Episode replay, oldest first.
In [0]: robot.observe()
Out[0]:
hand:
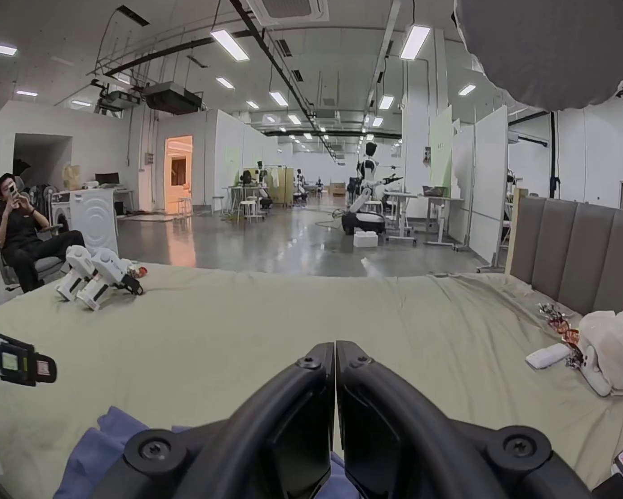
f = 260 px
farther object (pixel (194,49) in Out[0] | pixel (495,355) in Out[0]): pixel (194,49) in Out[0]
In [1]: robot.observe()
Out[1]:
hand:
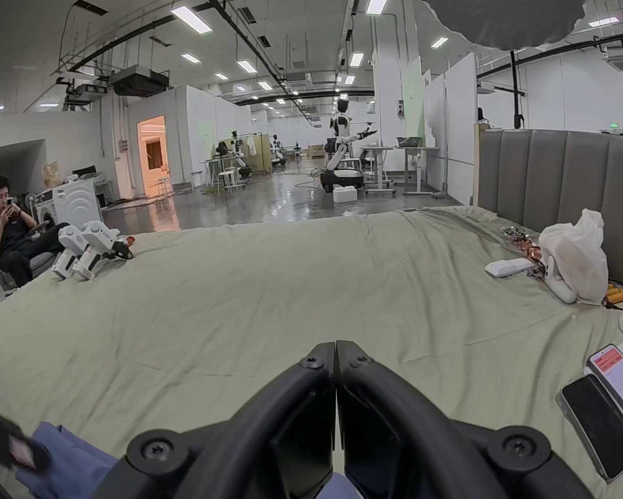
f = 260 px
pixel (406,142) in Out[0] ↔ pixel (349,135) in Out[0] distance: 1.99 m
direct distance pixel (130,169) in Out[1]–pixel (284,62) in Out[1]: 5.55 m
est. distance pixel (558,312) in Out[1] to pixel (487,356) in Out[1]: 0.21 m
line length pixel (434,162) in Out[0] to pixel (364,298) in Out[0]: 3.83 m
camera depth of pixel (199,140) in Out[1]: 6.25 m
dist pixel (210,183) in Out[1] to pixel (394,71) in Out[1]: 5.42 m
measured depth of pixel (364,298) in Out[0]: 0.79 m
